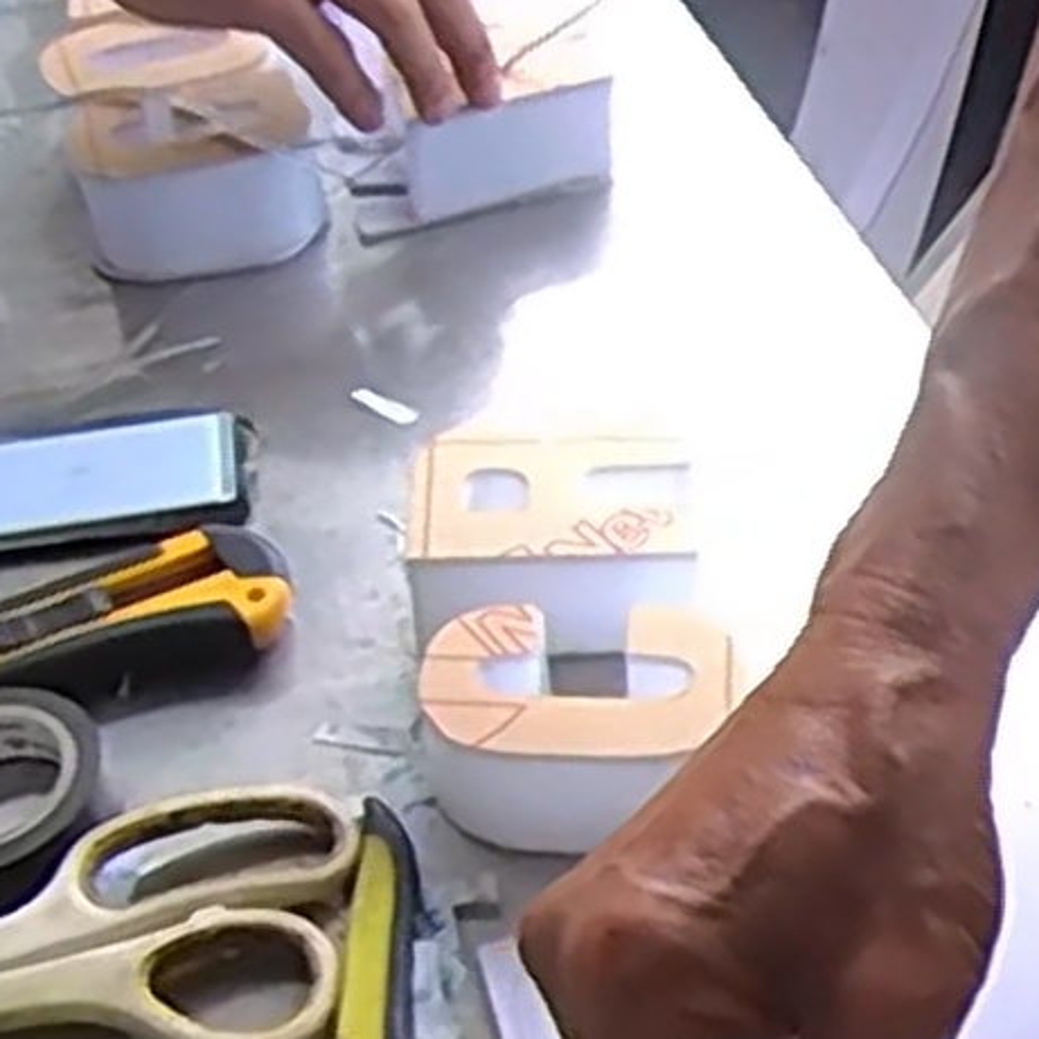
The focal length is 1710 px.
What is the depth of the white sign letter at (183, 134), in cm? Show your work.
Opposite edges: (65, 159), (318, 161)
Real size ~ 9.7 cm
Size in pixels = sqrt((318 - 65)**2 + (161 - 159)**2) = 253 px
Depth = focal length * real size / size in pixels = 1710 * 9.7 / 253 = 65.6 cm
